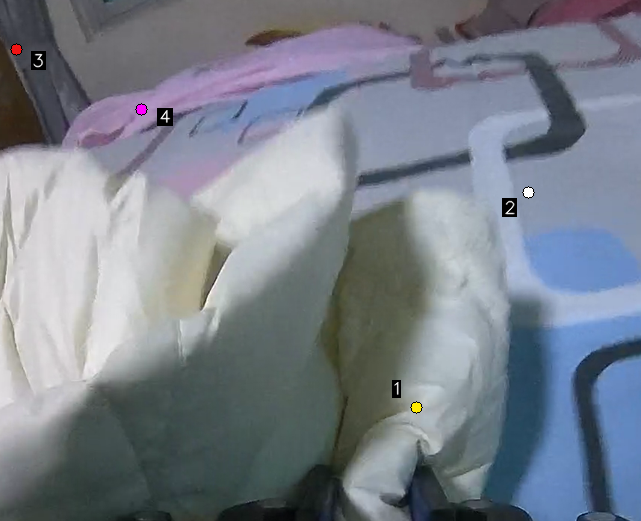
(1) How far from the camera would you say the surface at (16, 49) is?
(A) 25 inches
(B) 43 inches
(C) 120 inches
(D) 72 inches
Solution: (D) 72 inches
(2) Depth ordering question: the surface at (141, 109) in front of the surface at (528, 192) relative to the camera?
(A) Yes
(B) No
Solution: (B) No
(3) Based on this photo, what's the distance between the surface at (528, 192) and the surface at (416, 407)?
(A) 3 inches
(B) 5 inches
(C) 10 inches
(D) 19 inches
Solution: (C) 10 inches
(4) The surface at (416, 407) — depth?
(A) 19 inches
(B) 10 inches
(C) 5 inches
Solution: (C) 5 inches
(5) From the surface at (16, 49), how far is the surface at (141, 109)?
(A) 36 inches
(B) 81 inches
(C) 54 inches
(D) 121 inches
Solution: (C) 54 inches
